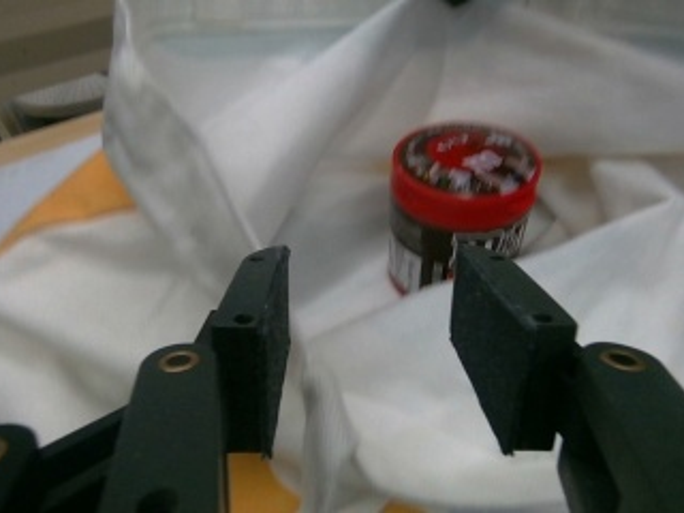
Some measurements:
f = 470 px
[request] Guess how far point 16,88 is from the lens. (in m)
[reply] Measured from the camera, point 16,88 is 1.158 meters away.
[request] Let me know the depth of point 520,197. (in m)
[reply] The depth of point 520,197 is 0.190 meters.
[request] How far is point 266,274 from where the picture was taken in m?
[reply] The camera sees point 266,274 at a depth of 0.089 meters.
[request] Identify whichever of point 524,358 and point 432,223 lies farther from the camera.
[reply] Checking point 524,358 against point 432,223, the farther from the camera turns out to be point 432,223.
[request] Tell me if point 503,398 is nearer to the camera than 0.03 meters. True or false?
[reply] False
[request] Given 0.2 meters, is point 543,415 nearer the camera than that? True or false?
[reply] True
